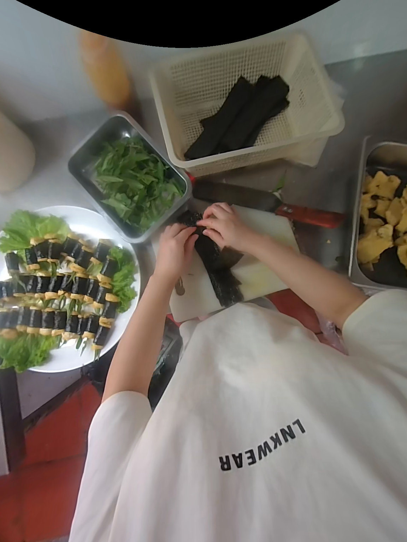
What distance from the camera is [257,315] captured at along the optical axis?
13.42 inches

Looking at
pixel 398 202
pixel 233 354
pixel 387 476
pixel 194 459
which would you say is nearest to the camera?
pixel 387 476

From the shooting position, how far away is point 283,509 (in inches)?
5.51

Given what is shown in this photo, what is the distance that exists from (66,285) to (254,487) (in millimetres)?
465

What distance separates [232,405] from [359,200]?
45.1cm

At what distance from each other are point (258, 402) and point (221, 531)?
0.292 ft

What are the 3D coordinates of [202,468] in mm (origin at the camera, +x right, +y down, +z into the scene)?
(-1, 162, 171)

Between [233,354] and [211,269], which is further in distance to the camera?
[211,269]

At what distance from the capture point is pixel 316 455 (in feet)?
0.51

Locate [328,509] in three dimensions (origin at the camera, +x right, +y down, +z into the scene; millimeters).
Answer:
(79, 150, 131)

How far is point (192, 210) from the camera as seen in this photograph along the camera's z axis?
52.9cm

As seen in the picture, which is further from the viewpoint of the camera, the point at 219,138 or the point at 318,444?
the point at 219,138

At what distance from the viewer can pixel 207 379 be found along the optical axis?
0.826ft

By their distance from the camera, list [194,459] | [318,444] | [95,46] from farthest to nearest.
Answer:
[95,46] → [194,459] → [318,444]

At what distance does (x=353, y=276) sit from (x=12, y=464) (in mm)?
865

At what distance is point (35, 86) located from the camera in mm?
470

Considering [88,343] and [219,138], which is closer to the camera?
[88,343]

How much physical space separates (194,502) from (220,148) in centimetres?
55.2

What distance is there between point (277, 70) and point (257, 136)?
0.489 ft

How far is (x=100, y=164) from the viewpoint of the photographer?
1.633ft

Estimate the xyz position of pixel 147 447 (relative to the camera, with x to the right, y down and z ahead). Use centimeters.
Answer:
(-5.4, 16.9, 20.0)

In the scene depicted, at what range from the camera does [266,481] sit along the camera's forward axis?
0.511ft

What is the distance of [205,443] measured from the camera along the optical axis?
185 mm
